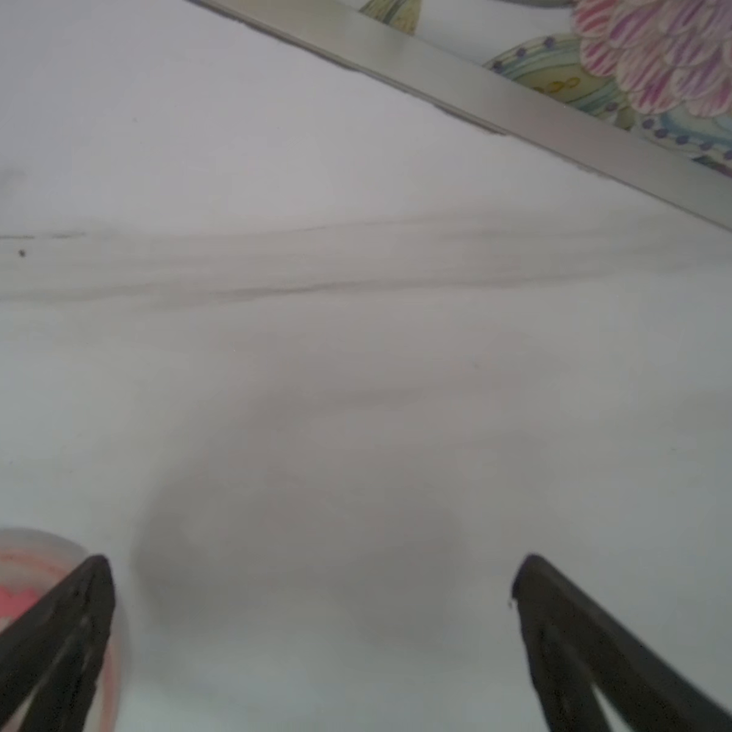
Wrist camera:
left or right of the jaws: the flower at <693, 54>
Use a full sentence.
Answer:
With the gripper as reference, the flower at <693, 54> sits to the right.
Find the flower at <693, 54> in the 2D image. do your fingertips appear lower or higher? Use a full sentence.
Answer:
The fingertips are lower in the 2D image.
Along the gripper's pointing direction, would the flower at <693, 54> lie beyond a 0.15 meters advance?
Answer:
nope
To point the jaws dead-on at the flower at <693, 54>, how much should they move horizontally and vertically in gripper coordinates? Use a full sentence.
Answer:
It's 0.132 meters right and 0.107 meters up in the gripper's frame.
